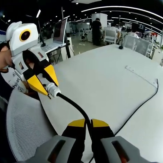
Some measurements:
> Looking at this photo, what's the depth of the gland seen at (52, 90) (mm)?
Approximately 123 mm
> Looking at this photo, what's the depth of point (29, 111) (mm)?
Approximately 231 mm
> Looking at this photo, what's the depth of point (122, 108) (mm)?
Approximately 259 mm
> Looking at this photo, what's the depth of point (109, 39) (mm)?
Approximately 2384 mm
> Looking at this photo, what's the depth of point (78, 100) (mm)?
Approximately 320 mm
> Looking at this photo, what's the depth of point (106, 116) (mm)?
Approximately 246 mm
